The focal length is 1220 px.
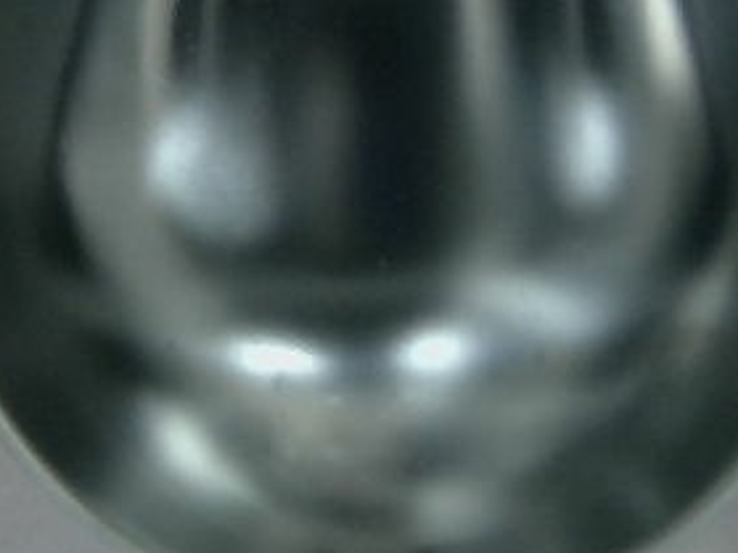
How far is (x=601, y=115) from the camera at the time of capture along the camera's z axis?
155 millimetres

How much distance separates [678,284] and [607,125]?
0.070ft

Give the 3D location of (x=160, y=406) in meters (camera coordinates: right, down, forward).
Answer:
(-0.023, 0.014, 0.138)

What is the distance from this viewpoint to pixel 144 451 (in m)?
0.136

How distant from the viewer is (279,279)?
0.143 metres

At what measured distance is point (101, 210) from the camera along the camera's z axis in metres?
0.143

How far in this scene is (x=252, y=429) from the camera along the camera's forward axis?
0.137 m

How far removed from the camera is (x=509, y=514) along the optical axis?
13.7 centimetres

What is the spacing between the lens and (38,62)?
5.73 inches

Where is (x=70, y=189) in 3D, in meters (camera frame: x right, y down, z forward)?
(-0.036, -0.010, 0.143)

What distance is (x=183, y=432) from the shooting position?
0.137 metres

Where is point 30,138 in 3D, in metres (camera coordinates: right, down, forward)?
(-0.041, -0.016, 0.143)

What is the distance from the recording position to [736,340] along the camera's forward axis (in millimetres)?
157
